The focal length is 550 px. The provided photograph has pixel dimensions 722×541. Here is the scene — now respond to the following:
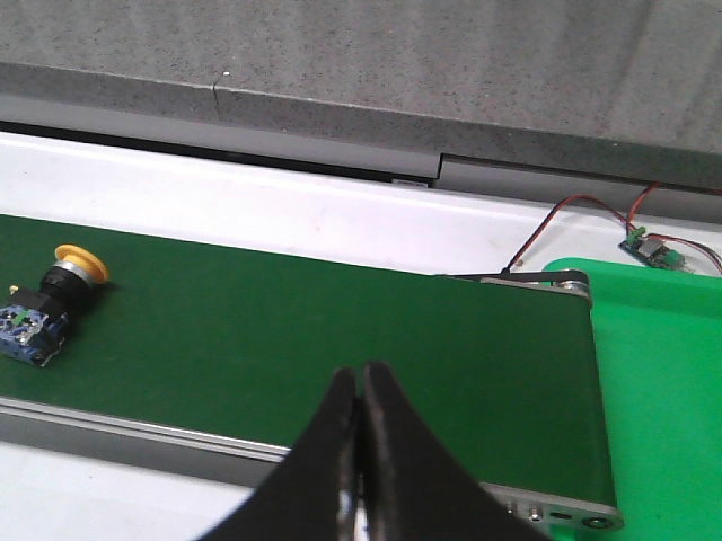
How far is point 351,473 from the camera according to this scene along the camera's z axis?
0.074 metres

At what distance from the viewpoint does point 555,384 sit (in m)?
0.348

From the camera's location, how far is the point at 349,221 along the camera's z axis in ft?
1.770

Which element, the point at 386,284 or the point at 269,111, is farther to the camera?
the point at 269,111

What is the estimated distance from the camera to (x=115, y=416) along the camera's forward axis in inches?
12.92

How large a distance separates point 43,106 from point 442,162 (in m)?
0.417

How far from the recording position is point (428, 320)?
38.0 cm

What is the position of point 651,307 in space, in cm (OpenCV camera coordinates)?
(24.9, 4.2, 47.4)

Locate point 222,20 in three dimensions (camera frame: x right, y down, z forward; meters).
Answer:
(-0.151, -0.266, 0.629)

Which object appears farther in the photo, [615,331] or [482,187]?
[482,187]

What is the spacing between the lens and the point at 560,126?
19.80 inches

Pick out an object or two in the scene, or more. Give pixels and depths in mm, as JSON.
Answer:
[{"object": "bright green tray", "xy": [666, 373], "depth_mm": 432}, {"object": "small circuit board", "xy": [653, 251], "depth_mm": 512}]

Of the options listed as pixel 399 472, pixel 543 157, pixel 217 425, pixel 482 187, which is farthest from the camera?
pixel 482 187

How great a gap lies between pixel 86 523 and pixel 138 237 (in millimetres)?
197

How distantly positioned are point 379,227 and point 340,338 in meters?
0.190

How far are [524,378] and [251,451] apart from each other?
0.172 meters

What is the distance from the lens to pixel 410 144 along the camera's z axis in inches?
21.04

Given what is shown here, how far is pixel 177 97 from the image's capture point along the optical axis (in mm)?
542
